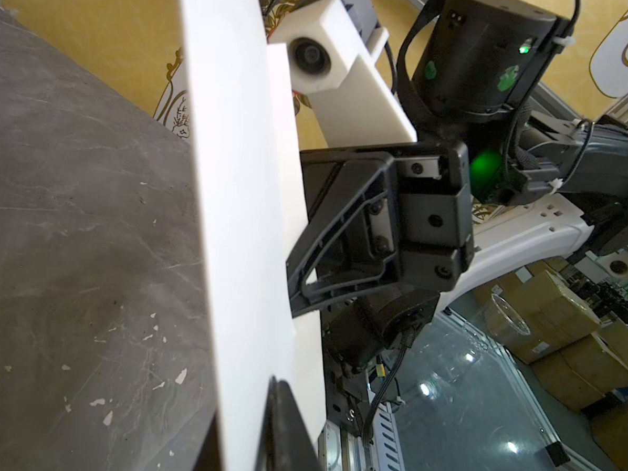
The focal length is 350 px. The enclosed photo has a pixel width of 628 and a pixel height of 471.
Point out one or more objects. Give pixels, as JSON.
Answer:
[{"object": "letter paper", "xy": [236, 167]}]

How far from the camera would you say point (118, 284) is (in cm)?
32.4

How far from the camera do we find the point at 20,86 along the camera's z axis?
40.1cm

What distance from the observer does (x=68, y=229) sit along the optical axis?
12.66 inches

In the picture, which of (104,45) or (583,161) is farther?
(104,45)

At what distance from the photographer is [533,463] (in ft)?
2.16

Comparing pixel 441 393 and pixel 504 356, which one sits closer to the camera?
pixel 441 393

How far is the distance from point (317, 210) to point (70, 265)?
26.9 cm

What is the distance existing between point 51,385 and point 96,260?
0.12 m

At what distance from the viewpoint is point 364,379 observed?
0.48 metres

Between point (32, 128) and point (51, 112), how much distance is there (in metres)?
0.05

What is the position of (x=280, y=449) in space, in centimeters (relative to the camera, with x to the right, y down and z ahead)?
(-0.7, 4.0, 7.4)

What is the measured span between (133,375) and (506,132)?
318 millimetres

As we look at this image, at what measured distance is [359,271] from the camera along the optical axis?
0.610ft

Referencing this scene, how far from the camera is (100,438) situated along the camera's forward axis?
23.9cm

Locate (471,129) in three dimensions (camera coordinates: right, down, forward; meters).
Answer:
(0.094, -0.061, 0.231)

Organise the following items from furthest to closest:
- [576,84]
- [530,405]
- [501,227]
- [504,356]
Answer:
[504,356]
[530,405]
[576,84]
[501,227]

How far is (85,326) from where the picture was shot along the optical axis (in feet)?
0.91
